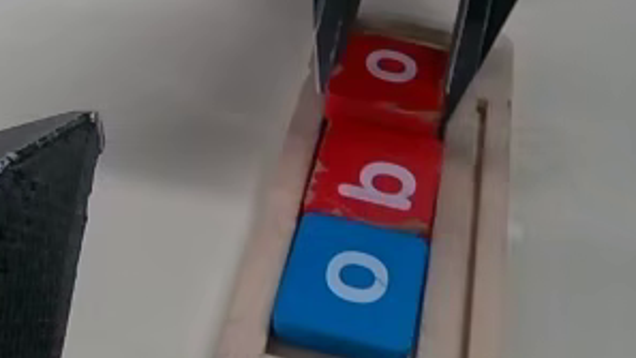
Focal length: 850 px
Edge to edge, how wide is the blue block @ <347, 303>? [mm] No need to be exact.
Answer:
about 31 mm
